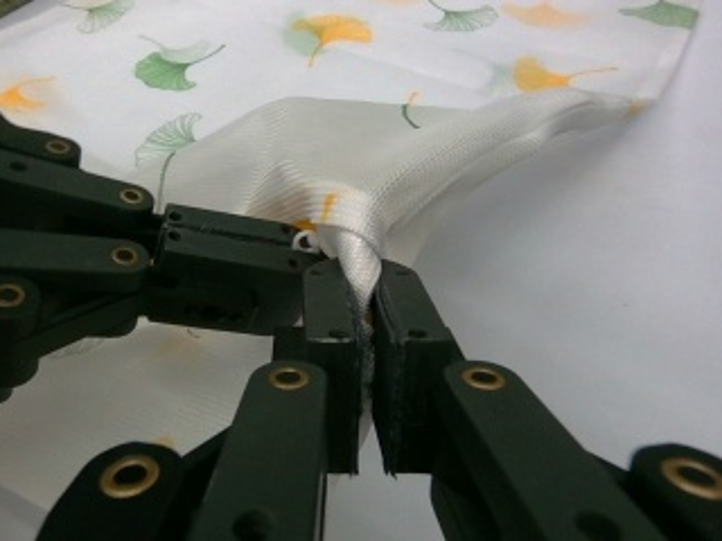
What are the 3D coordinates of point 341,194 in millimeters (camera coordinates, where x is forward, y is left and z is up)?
(107, 4, 17)

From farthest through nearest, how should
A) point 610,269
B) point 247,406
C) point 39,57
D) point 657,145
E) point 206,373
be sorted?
1. point 39,57
2. point 657,145
3. point 610,269
4. point 206,373
5. point 247,406

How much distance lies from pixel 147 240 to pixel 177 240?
2.7cm

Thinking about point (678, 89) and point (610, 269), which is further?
point (678, 89)

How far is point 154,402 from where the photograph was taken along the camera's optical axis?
0.554 ft

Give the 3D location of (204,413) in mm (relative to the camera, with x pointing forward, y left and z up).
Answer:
(168, 55, -50)

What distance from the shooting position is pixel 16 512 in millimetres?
146

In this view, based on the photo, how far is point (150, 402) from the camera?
169 millimetres

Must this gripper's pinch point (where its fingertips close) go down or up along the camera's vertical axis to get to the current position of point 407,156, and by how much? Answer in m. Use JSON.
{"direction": "up", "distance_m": 0.037}

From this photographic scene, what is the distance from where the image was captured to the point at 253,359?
0.591ft

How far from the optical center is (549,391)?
180mm

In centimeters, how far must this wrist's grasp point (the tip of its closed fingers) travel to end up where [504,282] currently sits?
11.2

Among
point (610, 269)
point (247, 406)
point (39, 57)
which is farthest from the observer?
point (39, 57)

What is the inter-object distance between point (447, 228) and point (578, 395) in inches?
3.38

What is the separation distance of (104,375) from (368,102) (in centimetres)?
20.0

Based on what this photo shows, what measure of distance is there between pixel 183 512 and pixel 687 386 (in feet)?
0.613

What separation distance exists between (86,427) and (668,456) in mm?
170

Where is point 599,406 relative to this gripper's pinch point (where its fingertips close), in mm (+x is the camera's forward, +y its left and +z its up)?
(64, -84, -41)

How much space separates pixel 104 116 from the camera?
271 millimetres

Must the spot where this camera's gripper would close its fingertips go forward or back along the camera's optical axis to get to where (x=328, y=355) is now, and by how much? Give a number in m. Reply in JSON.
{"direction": "back", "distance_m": 0.039}

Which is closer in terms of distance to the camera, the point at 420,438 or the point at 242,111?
the point at 420,438

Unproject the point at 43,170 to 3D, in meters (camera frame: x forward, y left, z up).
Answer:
(0.102, 0.070, 0.022)

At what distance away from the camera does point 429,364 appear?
7.6 centimetres

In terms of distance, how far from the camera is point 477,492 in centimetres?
6.3

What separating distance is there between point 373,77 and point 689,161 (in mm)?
171

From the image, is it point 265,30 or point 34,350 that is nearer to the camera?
point 34,350

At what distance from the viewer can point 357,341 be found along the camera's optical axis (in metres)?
0.078
